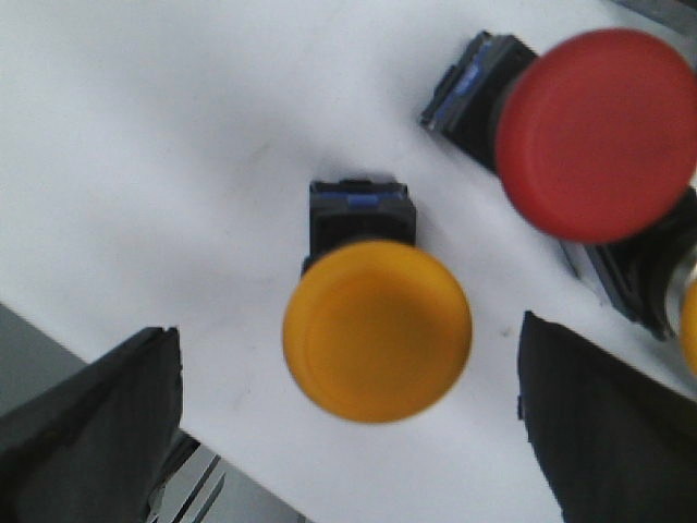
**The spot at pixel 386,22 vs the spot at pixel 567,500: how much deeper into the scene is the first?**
around 73 millimetres

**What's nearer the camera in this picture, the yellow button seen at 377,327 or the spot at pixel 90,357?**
the yellow button seen at 377,327

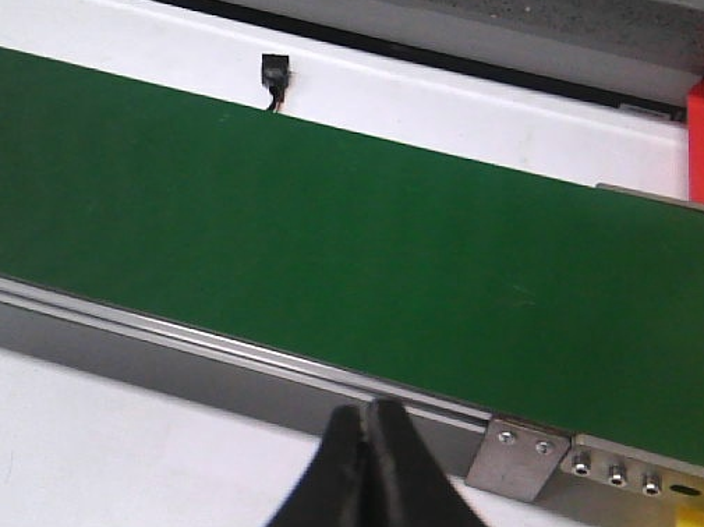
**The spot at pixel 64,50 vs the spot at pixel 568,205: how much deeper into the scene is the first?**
around 173 millimetres

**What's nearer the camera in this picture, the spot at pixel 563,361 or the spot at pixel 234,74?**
the spot at pixel 563,361

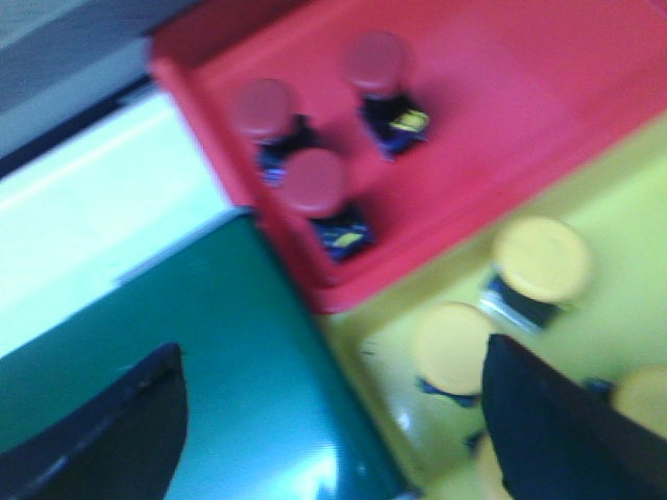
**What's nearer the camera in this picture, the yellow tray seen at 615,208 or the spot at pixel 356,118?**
the yellow tray seen at 615,208

